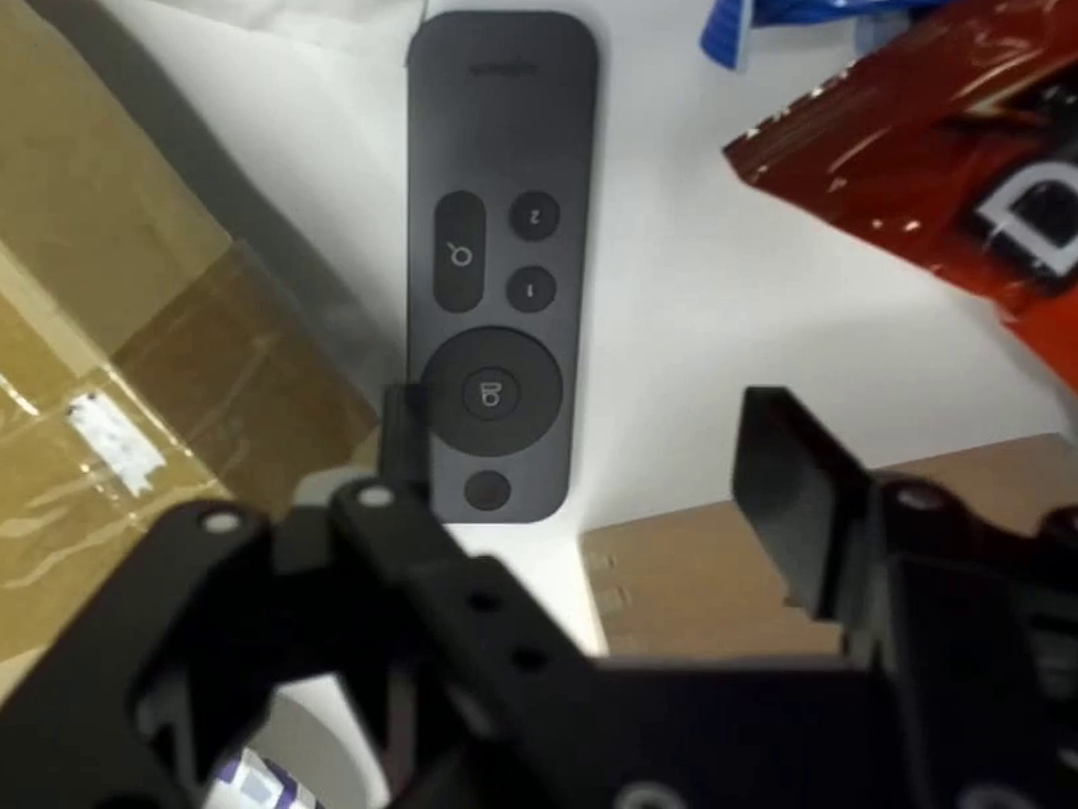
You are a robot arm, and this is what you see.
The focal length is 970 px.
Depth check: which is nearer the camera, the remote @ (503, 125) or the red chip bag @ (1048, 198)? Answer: The red chip bag
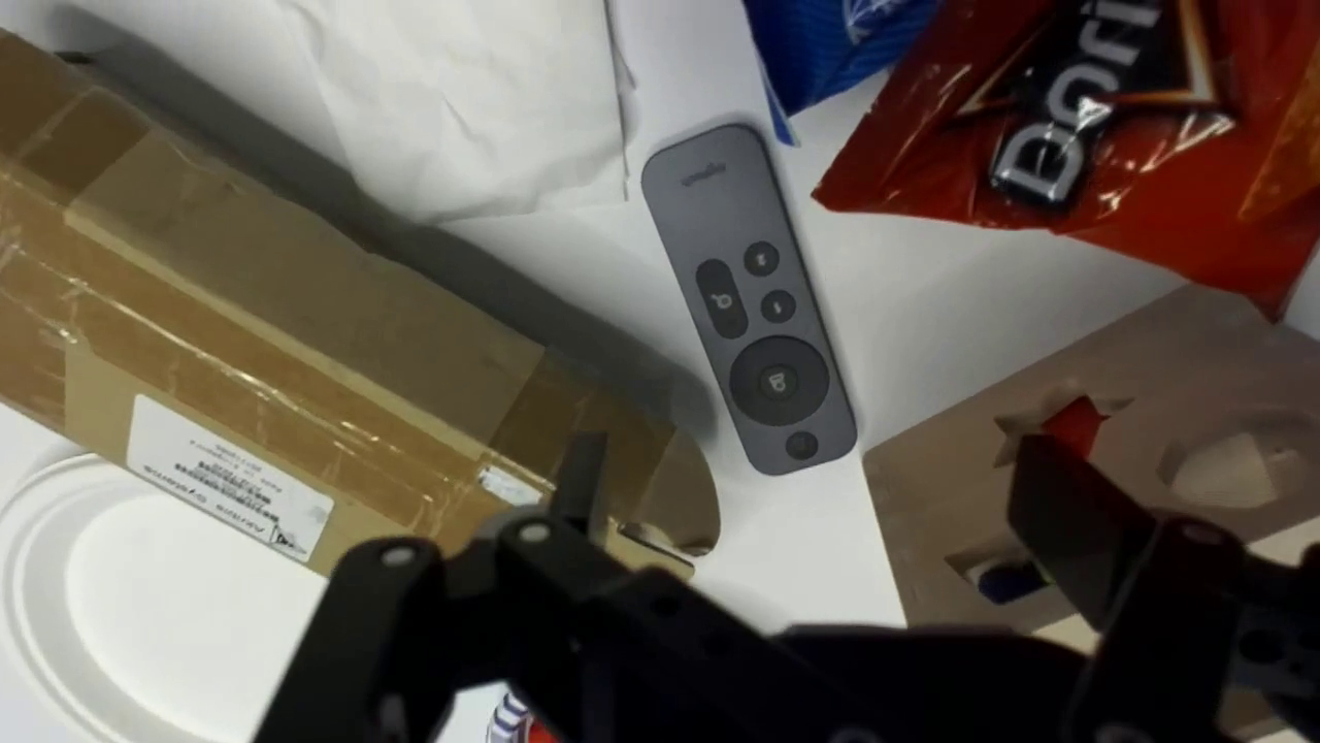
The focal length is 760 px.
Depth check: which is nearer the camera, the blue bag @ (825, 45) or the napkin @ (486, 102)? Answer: The blue bag
